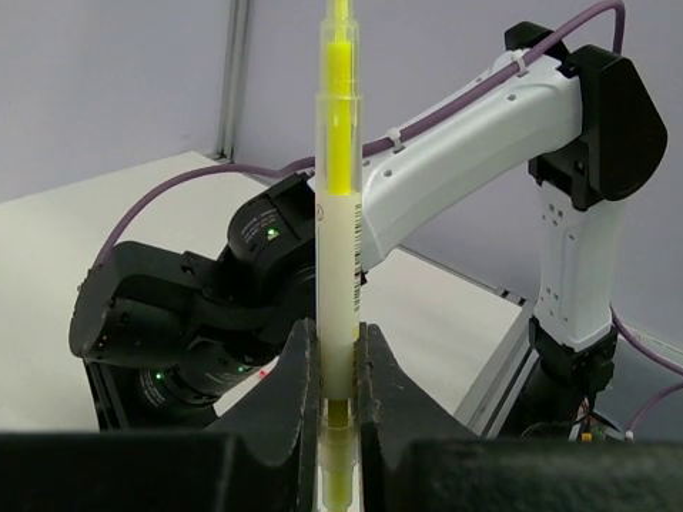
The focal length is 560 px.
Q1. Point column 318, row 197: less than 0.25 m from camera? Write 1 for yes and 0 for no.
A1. 1

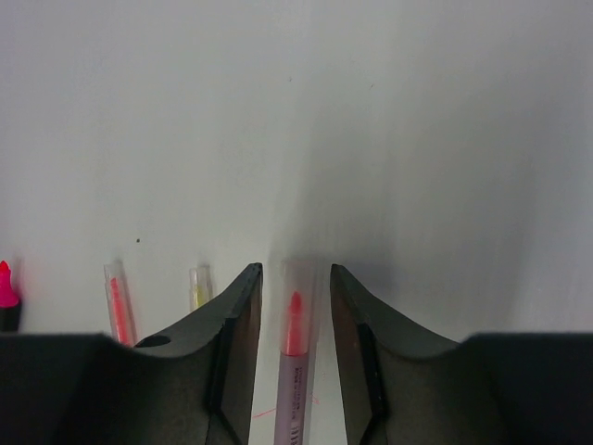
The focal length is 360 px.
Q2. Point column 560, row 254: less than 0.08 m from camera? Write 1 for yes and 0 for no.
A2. 0

